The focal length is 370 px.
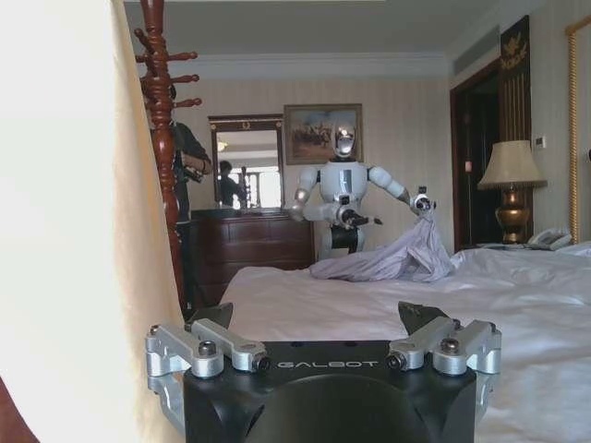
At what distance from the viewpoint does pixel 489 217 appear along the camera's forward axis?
3721 millimetres

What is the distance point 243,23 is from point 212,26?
0.262 m

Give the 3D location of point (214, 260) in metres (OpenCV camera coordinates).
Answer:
(-0.735, 0.304, 3.245)

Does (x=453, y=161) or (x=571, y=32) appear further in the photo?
(x=453, y=161)

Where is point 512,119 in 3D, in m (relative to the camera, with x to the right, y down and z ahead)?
(1.692, -0.845, 2.846)

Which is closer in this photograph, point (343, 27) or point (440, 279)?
point (440, 279)

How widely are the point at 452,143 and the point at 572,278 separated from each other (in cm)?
298.2

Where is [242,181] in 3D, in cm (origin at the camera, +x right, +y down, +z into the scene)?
(-55.2, -45.6, 367.2)

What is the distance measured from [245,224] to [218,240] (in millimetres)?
274

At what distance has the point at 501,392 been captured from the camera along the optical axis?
564 millimetres

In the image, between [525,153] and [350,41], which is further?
[350,41]

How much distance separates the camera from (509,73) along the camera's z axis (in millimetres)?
2839

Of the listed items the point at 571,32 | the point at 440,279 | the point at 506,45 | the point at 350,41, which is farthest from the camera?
the point at 350,41

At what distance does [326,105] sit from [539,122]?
190.4 centimetres

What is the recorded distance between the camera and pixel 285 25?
3.097 m

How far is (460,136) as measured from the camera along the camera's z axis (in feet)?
12.259

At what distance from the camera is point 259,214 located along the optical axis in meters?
3.373

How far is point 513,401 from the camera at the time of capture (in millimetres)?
533

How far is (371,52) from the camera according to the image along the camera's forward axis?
3.697m

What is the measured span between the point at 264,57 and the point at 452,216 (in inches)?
100.93

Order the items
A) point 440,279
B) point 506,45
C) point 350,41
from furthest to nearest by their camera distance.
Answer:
point 350,41, point 506,45, point 440,279

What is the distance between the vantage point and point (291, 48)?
3533 mm

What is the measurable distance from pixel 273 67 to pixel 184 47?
2.877 ft
